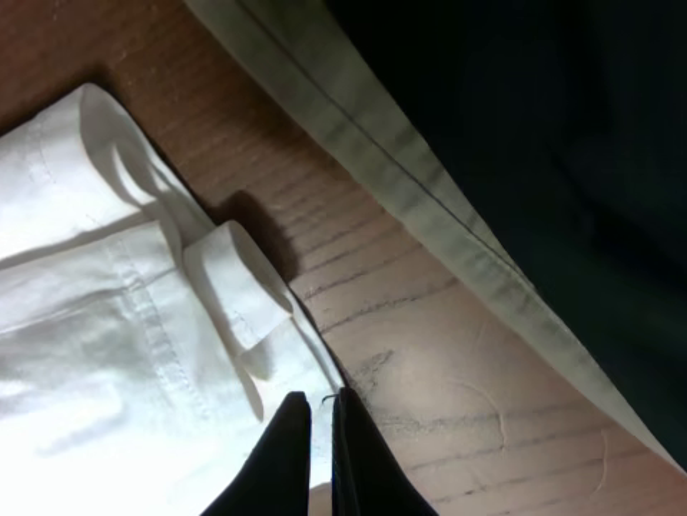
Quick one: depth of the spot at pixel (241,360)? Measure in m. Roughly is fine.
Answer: 0.15
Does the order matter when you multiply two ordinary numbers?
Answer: No, the product is the same either way.
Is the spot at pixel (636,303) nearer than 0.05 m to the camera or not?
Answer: No.
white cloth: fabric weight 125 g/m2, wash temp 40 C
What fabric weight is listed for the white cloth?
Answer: 125 g/m2
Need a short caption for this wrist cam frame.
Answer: Gripper over folded white fabric
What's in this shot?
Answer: A dark two-fingered gripper is at the edge of folded white fabric on a brown wood-grain surface, with a dark green or black item with a pale stitched border at the upper right.
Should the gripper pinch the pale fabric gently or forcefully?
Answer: Gently
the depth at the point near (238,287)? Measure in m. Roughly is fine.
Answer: 0.14
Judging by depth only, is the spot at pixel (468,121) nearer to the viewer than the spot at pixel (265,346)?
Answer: Yes.
